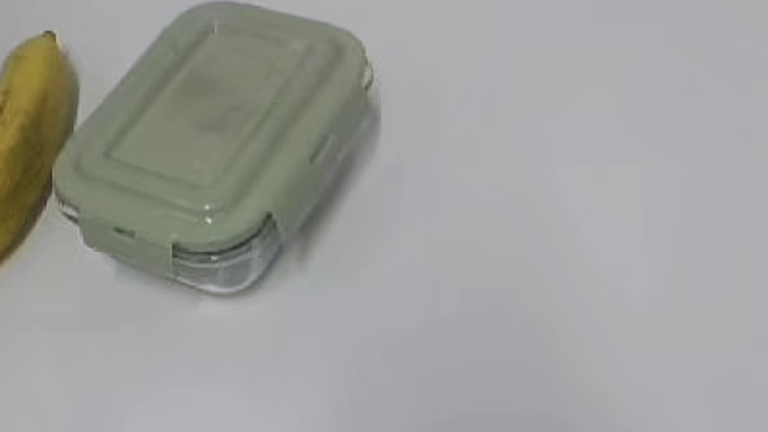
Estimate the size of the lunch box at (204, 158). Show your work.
True span ≈ 14.0 cm
Edges: (126, 264), (308, 20)
Apparent span = sqrt((308 - 126)^2 + (264 - 20)^2) = 304 px
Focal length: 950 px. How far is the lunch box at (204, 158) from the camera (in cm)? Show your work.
Distance = focal length * true span / apparent span = 950 * 14.0 / 304 = 43.8 cm
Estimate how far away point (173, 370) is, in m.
0.404
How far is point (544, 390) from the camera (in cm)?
37.7
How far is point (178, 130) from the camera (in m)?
0.402
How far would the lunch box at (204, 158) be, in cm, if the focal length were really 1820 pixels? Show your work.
Distance = focal length * true span / apparent span = 1820 * 14.0 / 304 = 83.8 cm
